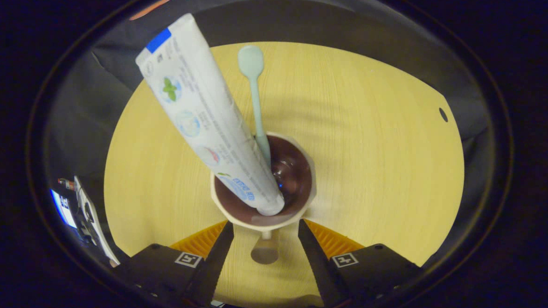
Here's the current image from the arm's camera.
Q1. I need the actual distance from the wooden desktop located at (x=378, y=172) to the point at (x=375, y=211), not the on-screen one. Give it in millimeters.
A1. approx 75 mm

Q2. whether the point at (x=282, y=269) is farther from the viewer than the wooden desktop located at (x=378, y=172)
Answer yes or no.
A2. No.

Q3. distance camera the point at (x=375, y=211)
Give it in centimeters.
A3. Close to 19.6 cm.

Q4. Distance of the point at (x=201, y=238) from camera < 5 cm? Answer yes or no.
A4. No.

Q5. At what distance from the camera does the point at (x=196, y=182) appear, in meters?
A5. 0.210 m from the camera.

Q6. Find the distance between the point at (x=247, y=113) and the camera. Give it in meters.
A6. It's about 0.236 m away.

